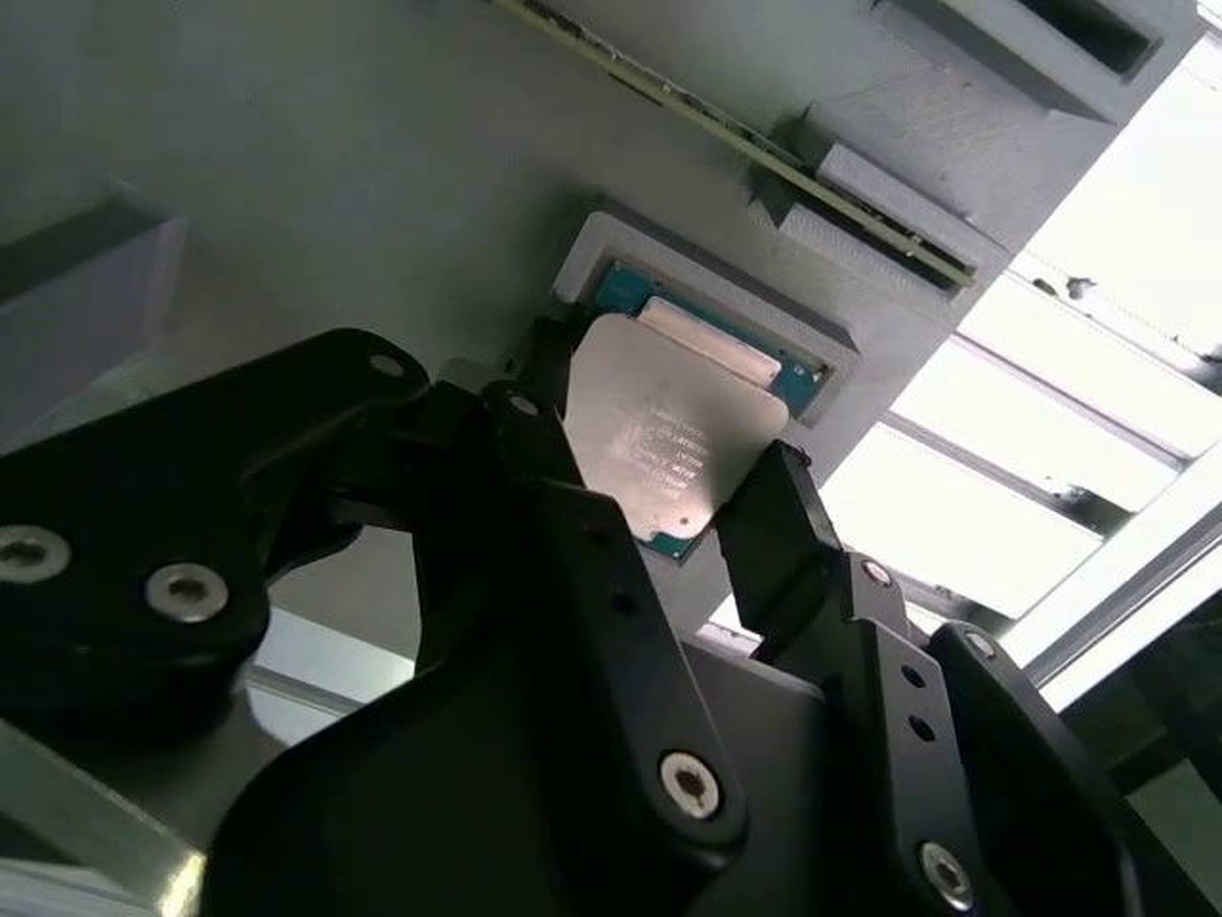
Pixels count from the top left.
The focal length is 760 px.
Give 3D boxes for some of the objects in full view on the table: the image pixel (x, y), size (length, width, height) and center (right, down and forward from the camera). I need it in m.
1. gray plastic block: [791, 213], [0.050, 0.015, 0.029], [0.050, -0.039, 0.131] m

